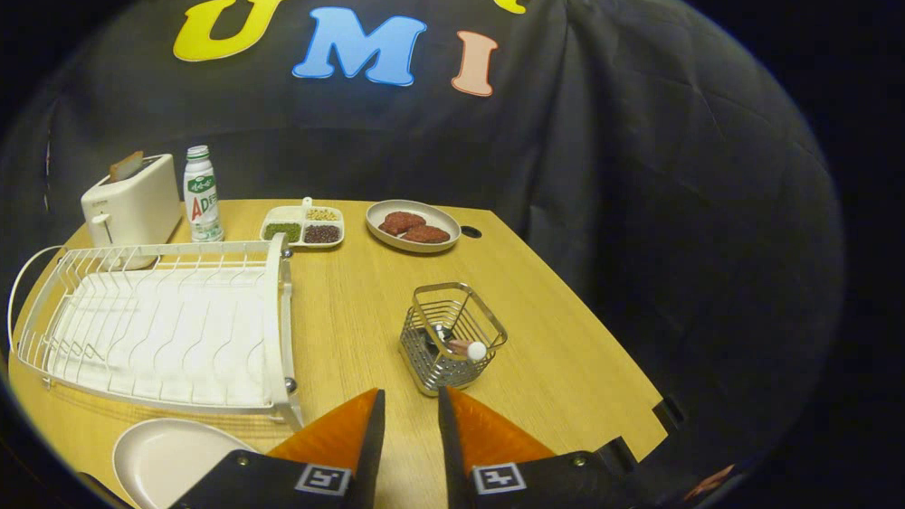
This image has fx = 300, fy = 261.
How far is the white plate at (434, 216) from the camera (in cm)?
64.1
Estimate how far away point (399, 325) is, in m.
0.387
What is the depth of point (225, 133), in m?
0.600
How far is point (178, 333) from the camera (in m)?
0.266
